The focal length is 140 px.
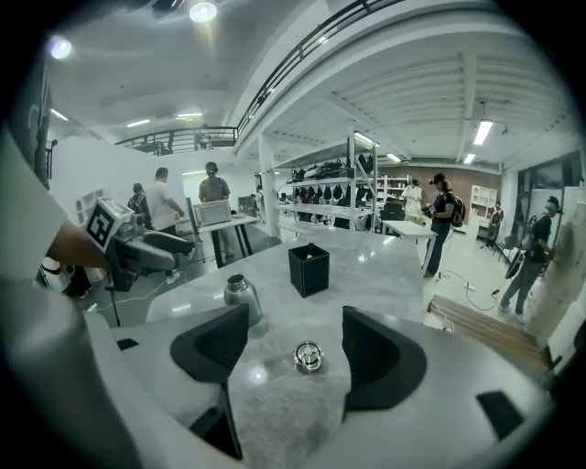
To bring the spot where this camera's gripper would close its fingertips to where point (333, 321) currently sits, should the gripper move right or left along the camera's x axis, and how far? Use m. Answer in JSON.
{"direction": "right", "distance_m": 0.100}

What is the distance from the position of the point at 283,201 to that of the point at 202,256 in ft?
17.186

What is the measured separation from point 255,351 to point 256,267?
14.31 inches

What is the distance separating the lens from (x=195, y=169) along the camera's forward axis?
3700 mm

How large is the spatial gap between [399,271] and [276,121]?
281.1cm

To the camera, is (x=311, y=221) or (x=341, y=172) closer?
(x=341, y=172)

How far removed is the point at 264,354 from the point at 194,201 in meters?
5.734

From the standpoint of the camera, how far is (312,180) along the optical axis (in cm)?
181.4

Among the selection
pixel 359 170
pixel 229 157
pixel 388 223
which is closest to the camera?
pixel 359 170

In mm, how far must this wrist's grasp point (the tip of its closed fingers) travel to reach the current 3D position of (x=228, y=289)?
208

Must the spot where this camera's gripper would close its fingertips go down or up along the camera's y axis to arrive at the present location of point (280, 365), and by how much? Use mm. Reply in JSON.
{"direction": "down", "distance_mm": 174}

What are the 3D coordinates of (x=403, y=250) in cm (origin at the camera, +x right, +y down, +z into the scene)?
(55.2, 5.7, 58.4)

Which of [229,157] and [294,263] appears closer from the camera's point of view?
[294,263]

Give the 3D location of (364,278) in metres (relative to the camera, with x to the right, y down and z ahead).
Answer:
(0.237, 0.132, 0.419)

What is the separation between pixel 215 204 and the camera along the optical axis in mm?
1506

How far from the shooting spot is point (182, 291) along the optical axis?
40.4 centimetres

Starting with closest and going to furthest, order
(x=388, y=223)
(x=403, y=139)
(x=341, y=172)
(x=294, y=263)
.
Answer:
(x=294, y=263) < (x=341, y=172) < (x=388, y=223) < (x=403, y=139)

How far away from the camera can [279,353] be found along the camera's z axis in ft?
0.724

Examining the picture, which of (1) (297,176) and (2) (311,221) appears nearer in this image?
(1) (297,176)

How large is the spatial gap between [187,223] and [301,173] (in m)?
2.858

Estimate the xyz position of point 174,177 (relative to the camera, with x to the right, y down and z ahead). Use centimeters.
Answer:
(-283.0, -147.6, 252.7)

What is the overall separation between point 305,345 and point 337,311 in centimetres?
13.7

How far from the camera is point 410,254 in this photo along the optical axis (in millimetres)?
537

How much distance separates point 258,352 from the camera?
0.223 metres

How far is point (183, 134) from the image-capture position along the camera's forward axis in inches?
126.65

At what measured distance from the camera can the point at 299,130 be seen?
2.926 m

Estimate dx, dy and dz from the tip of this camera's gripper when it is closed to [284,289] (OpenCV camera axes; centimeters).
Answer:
(-2.0, 10.4, 30.4)
